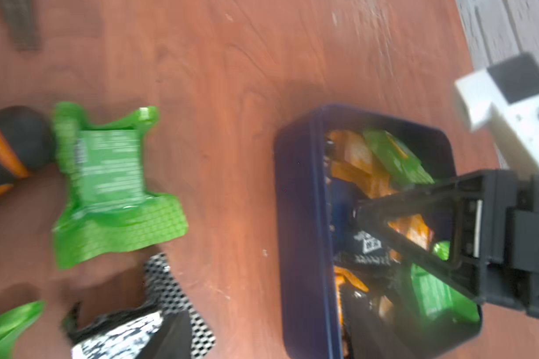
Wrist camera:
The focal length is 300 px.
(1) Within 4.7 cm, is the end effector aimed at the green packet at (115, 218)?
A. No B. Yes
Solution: A.
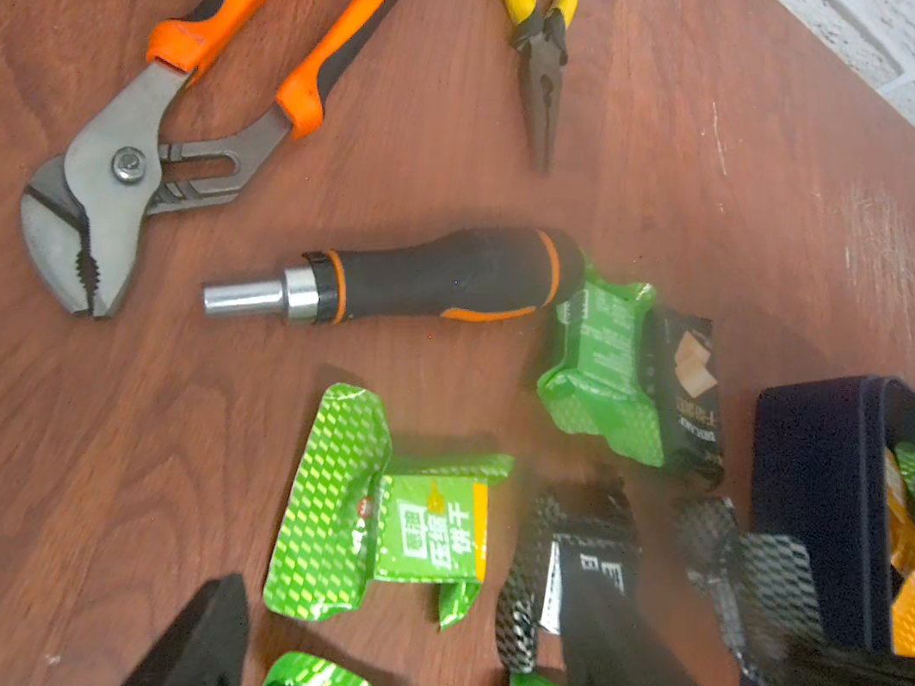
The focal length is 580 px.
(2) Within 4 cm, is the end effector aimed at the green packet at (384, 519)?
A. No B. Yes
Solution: A.
